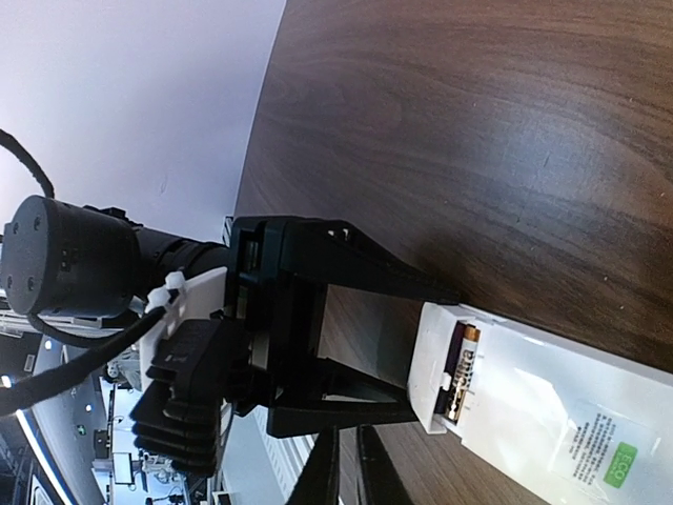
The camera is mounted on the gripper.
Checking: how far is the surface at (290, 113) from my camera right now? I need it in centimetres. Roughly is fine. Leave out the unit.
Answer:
40
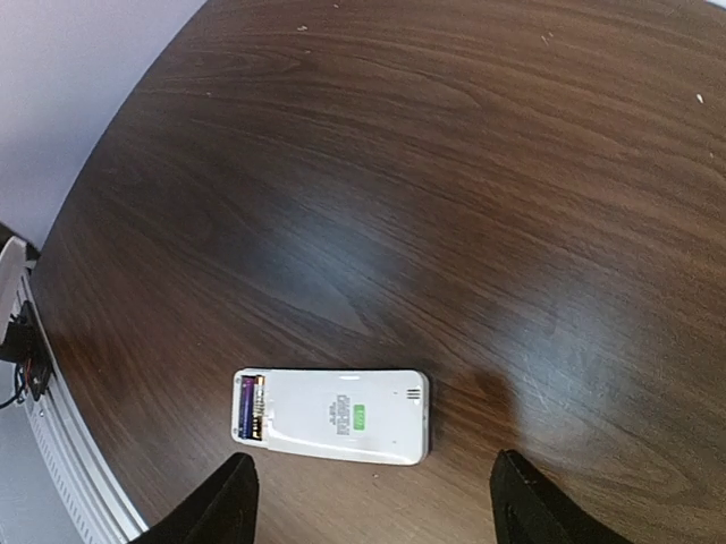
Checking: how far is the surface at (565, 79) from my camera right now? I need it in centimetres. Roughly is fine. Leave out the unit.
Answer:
25
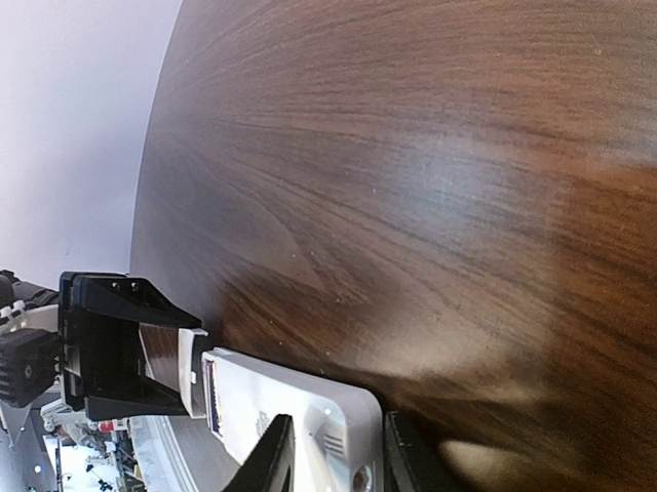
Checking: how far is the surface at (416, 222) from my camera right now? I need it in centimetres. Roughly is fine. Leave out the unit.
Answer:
9
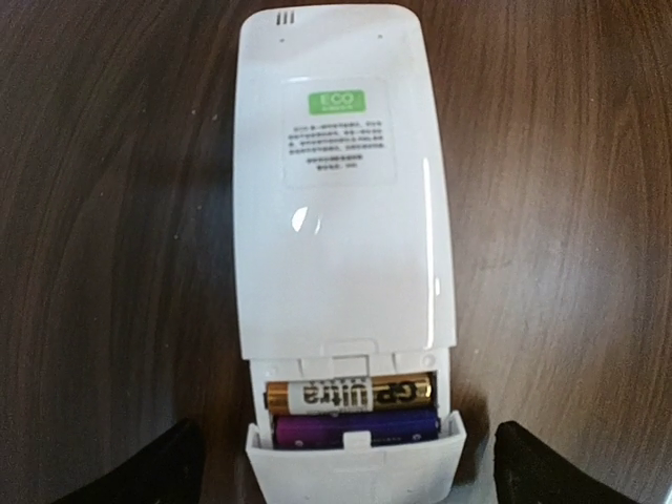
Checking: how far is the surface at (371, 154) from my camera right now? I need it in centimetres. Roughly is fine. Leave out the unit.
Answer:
9
